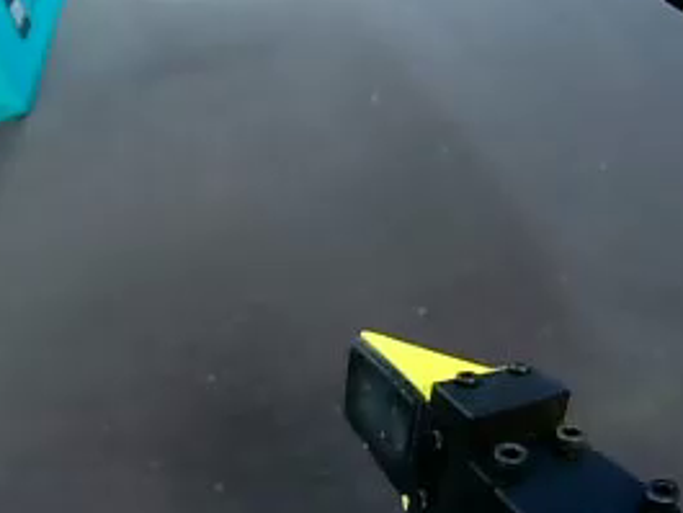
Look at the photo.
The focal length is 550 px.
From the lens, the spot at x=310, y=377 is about 27 centimeters away.
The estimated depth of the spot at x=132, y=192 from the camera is 36 centimeters.
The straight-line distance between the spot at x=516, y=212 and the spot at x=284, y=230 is 14 centimeters.
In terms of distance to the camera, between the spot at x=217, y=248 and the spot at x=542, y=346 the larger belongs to the spot at x=217, y=248.
